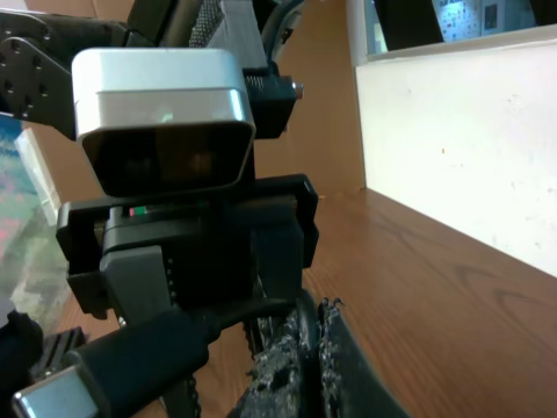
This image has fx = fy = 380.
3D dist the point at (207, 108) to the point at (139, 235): 6.5 centimeters.
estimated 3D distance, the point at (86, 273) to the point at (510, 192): 66.8 centimeters.
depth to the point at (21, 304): 96.9 centimeters.
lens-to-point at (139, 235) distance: 14.0 centimeters.
